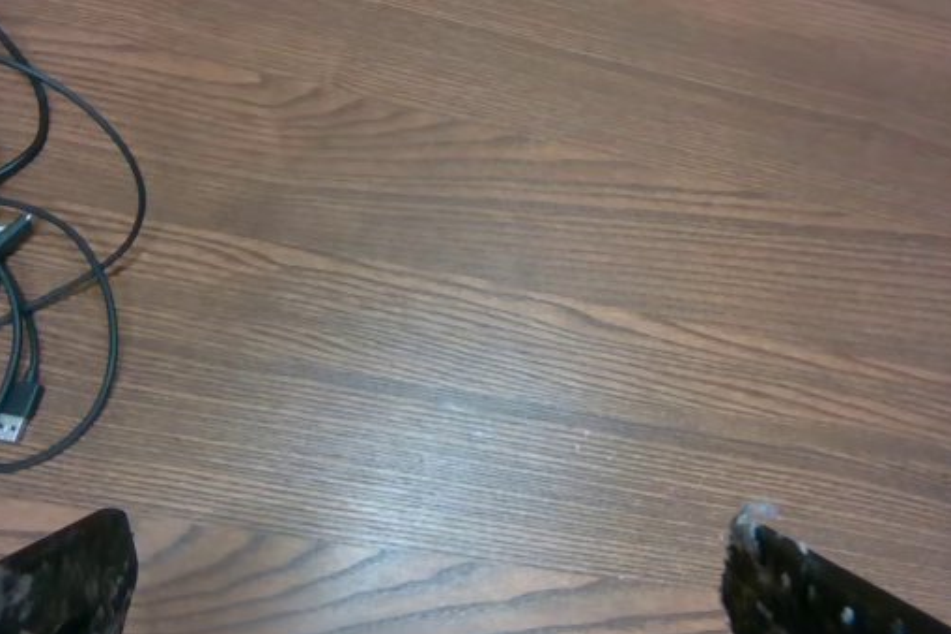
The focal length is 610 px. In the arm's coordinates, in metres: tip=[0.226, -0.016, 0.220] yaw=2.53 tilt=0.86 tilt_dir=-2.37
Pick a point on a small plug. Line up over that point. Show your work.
Small plug: pixel (19, 406)
Going straight down, the gripper lands at: (340, 567)
Offset right in the image ≈ -0.163 m
Offset up in the image ≈ 0.072 m
Image right, in the arm's axes = (cos(yaw), sin(yaw)) = (cos(2.53), sin(2.53)) = (-0.819, 0.574)
Image up, in the arm's axes = (-sin(yaw), cos(yaw)) = (-0.574, -0.819)
Move = offset right × image right + offset up × image up = -0.163 × (-0.819, 0.574) + 0.072 × (-0.574, -0.819) = (0.092, -0.153) m
Target = tip + move = (0.226, -0.016) + (0.092, -0.153) = (0.318, -0.169) m
Length of the move = √(0.092² + (-0.153)²) = 0.179 m
Lined up already (within 0.02 m)? 0.179 ≥ 0.02, so no
